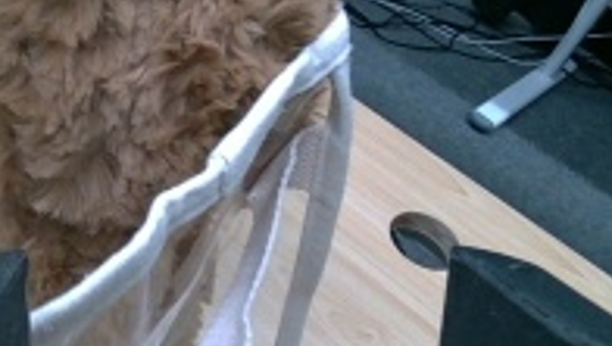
The distance from the camera to pixel (x=588, y=4) comes out to 1820 mm.
Pixel (x=213, y=63) lies at roughly 163 mm from the camera.
Pixel (x=251, y=120) lies at a distance from pixel (x=67, y=247) of about 69 mm.
From the viewpoint of this photo, pixel (x=419, y=160) is 516 mm away.
Measured from the camera, the farther of pixel (x=251, y=120) and pixel (x=67, y=247) is pixel (x=67, y=247).
Pixel (x=291, y=48) appears at a camera distance of 183 mm.
The image puts pixel (x=88, y=232) at a depth of 183 mm.
